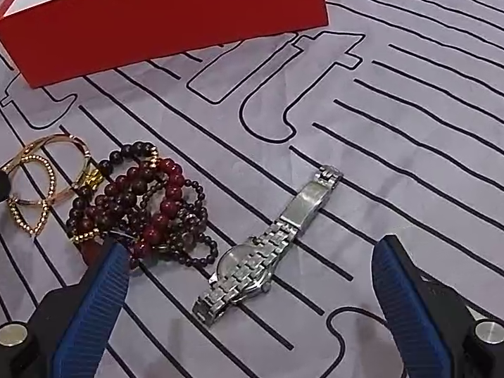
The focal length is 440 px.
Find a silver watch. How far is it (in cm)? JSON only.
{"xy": [246, 269], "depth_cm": 17.8}
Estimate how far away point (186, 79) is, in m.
0.270
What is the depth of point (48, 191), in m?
0.238
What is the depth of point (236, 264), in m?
0.181
